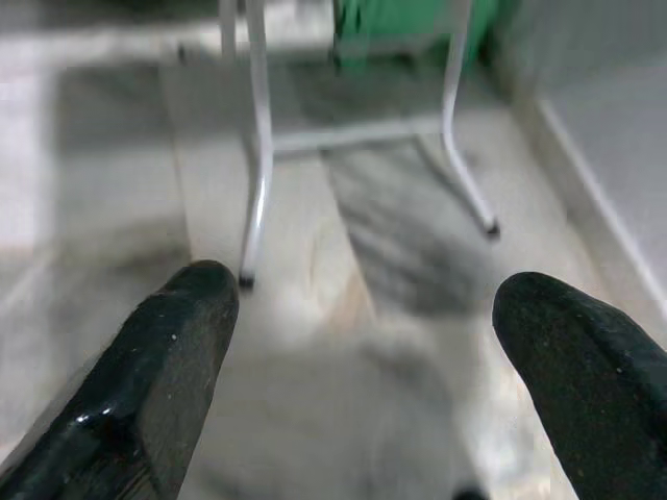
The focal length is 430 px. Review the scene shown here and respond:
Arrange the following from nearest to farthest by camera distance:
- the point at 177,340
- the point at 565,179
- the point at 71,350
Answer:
the point at 177,340 → the point at 71,350 → the point at 565,179

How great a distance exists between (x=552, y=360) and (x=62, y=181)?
3.171 ft

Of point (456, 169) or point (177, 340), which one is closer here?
point (177, 340)

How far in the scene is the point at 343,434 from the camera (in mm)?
707

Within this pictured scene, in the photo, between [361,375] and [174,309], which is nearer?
[174,309]

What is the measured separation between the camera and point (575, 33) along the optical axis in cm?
83.7

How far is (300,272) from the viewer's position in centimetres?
79.5

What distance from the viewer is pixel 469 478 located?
2.240ft

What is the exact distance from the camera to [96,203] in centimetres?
82.2

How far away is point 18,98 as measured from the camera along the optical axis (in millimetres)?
872

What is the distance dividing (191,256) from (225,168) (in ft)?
0.658

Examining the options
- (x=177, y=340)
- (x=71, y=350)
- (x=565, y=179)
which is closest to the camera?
(x=177, y=340)

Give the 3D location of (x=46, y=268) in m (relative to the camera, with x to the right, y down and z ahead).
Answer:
(-0.547, 0.037, 0.778)

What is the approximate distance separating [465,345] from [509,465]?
0.207 m

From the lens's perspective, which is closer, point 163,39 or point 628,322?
point 628,322

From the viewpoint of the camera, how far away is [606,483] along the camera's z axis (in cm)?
6.5

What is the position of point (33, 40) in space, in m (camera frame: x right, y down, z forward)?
(-0.672, -0.458, 0.917)

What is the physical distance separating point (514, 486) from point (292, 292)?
1.620 feet

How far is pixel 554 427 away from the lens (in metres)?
0.078

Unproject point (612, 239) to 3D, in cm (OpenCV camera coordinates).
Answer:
(54.9, -1.9, 84.2)

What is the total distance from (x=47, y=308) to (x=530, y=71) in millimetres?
1115

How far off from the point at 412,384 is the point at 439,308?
0.154 metres

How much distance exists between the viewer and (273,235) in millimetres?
819
